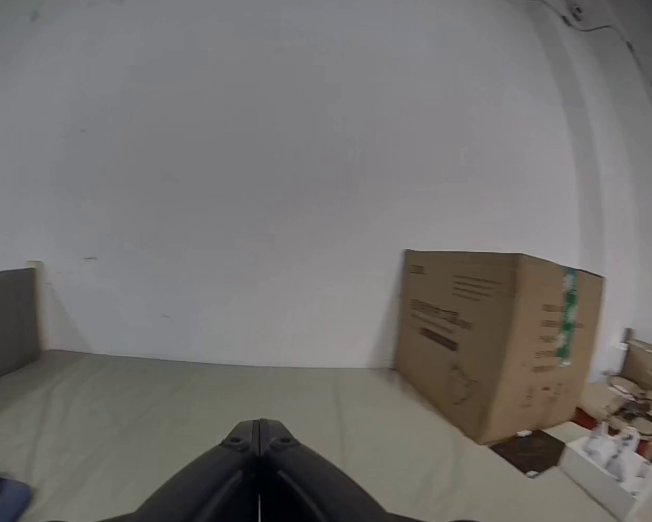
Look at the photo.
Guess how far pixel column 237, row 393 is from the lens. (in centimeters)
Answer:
I'd say 81.6 cm.
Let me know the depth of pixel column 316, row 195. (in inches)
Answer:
Close to 45.1 in.
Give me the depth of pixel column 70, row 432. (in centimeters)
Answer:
41.4 cm or so.
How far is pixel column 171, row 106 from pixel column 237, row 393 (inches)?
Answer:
Just about 43.5 in.
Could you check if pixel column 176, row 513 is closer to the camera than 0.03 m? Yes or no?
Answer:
No.
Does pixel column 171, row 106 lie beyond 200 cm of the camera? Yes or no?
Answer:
No.
